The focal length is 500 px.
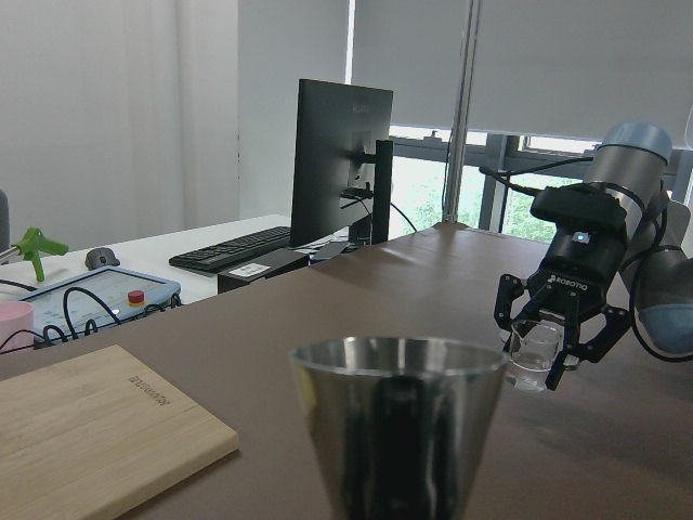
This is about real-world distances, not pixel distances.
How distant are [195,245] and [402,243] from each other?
23.50 inches

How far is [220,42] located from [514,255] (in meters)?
1.75

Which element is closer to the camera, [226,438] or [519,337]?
[226,438]

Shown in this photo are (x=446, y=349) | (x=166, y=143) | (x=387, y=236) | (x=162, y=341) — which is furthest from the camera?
(x=166, y=143)

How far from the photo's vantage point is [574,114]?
7.212 ft

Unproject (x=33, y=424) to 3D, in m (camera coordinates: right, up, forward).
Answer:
(-0.284, -0.146, 0.453)

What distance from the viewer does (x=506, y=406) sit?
0.56m

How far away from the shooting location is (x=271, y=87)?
2.40m

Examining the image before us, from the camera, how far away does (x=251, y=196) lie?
246.2cm

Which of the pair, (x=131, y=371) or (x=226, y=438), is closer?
(x=226, y=438)

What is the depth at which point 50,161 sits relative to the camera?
7.642 feet

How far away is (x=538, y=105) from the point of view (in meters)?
2.27

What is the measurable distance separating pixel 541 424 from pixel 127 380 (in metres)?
0.44

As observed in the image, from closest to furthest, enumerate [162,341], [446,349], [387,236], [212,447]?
1. [446,349]
2. [212,447]
3. [162,341]
4. [387,236]

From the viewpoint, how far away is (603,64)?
2.09 m

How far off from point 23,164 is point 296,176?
6.223 ft

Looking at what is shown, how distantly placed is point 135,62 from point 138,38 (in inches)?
4.42

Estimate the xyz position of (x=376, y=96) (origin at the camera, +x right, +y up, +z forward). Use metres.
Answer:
(0.071, 0.402, 1.220)

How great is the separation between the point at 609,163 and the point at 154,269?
992 mm

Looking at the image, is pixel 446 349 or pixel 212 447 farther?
pixel 212 447

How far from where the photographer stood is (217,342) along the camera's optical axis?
2.156ft

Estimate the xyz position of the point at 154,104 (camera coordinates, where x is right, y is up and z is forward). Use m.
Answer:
(-0.929, 0.764, 2.427)

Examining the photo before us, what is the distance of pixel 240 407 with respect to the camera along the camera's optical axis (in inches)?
20.70
